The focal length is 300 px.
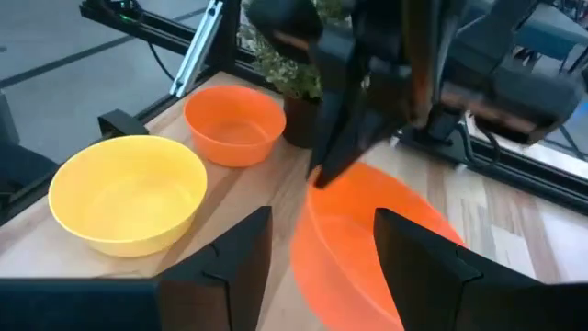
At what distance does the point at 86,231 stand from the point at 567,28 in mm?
1125

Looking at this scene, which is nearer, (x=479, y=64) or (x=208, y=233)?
(x=479, y=64)

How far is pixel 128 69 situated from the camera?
6.170 ft

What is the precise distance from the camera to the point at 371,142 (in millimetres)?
172

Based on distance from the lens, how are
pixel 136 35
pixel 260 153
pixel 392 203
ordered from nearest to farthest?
pixel 392 203 → pixel 260 153 → pixel 136 35

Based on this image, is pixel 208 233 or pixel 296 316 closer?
pixel 296 316

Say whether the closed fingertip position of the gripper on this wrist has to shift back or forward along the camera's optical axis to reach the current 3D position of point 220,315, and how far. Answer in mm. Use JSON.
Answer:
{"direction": "back", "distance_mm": 54}

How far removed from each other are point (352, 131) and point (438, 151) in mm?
327

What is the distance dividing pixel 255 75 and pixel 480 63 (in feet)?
1.314

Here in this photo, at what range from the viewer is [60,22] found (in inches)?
83.55

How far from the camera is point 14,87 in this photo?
1535 mm

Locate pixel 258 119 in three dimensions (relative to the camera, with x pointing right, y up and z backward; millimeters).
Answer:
(-49, 66, -401)

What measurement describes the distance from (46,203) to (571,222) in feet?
2.107

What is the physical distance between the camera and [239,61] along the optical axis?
1.657 ft

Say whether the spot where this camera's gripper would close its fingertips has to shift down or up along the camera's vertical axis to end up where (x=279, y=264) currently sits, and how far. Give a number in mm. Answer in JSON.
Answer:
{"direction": "down", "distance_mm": 70}

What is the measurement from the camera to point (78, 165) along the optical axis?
0.832 feet

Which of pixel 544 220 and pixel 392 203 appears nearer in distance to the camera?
pixel 392 203

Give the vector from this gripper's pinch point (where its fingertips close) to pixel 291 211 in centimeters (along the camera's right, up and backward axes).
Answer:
(-1.5, -2.7, -21.8)

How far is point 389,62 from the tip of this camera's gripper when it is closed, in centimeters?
9.9

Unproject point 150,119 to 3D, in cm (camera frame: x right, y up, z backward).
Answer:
(-18.5, 6.3, -37.9)

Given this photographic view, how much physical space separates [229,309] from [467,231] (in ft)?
1.247

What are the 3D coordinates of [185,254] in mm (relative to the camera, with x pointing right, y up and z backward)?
(-98, -76, -265)

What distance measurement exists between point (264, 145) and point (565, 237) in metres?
0.419

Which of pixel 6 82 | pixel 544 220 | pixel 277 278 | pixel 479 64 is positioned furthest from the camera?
pixel 6 82

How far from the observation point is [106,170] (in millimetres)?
277

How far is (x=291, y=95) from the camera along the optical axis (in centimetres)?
33.2

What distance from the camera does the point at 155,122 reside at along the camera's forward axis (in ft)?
1.241
